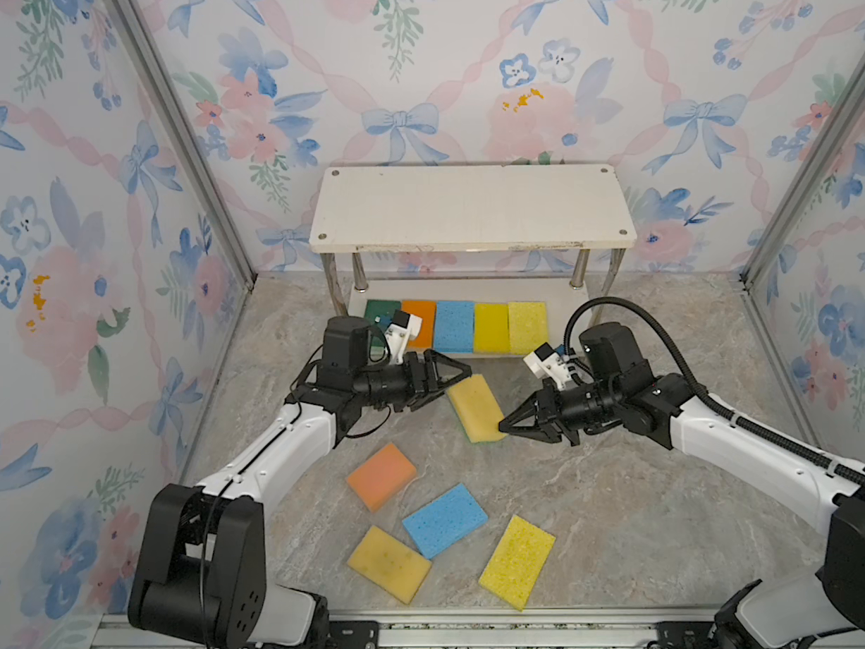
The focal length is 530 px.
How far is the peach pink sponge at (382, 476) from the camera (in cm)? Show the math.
Endpoints: (360, 498), (404, 454)
Physical span ≈ 10.3 cm
Span in pixels = √((404 − 360)² + (498 − 454)²) = 62 px
Depth = focal length × physical span / span in pixels = 530 × 10.3 / 62 = 88.0 cm
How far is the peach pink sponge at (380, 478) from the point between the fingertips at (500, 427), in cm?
26.9
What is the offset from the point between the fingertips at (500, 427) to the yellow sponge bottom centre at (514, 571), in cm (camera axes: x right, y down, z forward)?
2.3, 23.0, 4.4
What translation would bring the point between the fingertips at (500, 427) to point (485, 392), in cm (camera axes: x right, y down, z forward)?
-2.2, -4.7, 3.6
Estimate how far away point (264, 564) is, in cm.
47.0
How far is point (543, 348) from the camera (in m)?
0.797
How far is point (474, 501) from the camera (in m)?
0.884
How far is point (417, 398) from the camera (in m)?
0.741
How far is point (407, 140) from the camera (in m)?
1.010
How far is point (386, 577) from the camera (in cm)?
80.6
